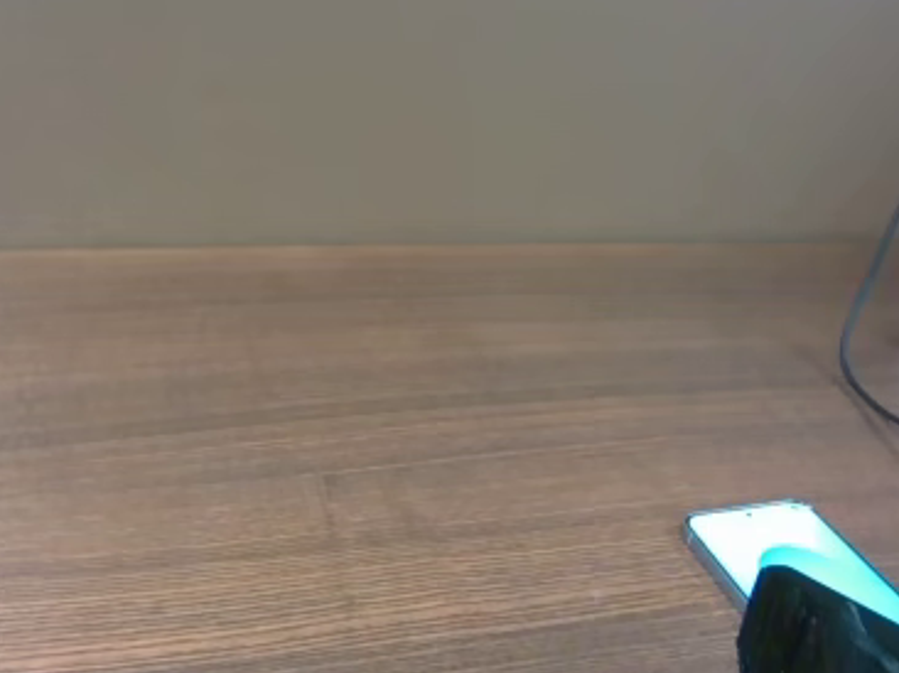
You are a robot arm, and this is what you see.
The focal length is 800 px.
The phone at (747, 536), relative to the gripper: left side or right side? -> For the phone at (747, 536), it's right.
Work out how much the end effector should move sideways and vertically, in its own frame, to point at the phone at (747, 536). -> Move the gripper 6.9 in to the right and 6.7 in down.
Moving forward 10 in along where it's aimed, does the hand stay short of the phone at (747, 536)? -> No.
